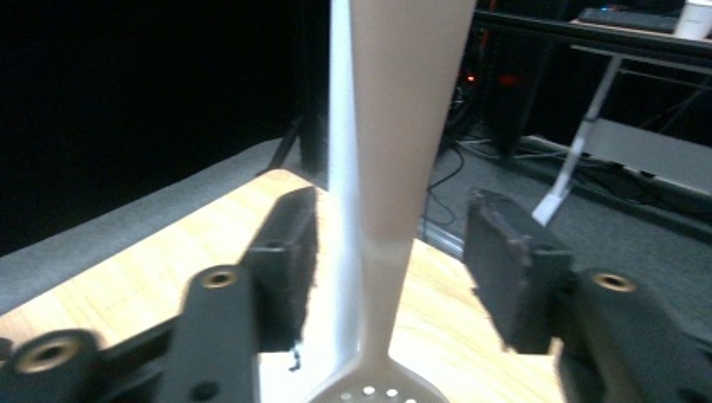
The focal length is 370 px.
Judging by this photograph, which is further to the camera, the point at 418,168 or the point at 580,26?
the point at 580,26

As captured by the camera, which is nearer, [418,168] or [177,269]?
[418,168]

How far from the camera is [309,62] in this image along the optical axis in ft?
4.125

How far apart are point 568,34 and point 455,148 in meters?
1.103

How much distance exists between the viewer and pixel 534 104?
1.546m

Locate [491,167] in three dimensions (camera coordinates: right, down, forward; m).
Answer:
(0.663, -0.166, 1.781)

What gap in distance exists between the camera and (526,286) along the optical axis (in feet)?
0.237

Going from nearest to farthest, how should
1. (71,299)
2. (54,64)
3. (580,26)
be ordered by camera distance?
1. (71,299)
2. (580,26)
3. (54,64)

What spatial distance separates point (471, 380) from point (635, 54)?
790 mm

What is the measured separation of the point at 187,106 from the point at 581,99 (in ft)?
5.706

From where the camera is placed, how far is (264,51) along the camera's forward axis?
5.198ft

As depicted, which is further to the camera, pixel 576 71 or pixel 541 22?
pixel 576 71

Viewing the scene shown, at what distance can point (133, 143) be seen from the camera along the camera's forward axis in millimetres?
1334

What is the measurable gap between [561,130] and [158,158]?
1.857 meters

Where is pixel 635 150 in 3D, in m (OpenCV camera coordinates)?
(1.007, -0.183, 1.301)

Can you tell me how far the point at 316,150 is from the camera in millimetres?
1617

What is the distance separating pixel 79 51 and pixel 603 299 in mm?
1435

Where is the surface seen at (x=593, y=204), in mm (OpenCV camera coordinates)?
(1013, 12, 1542)

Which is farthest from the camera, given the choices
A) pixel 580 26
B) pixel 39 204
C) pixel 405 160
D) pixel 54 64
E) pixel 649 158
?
pixel 649 158

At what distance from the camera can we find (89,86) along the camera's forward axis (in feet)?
3.787

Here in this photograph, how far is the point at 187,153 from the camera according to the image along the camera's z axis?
1.518 meters

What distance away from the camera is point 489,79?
6.251 feet

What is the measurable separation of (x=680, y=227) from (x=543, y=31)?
3.734 feet
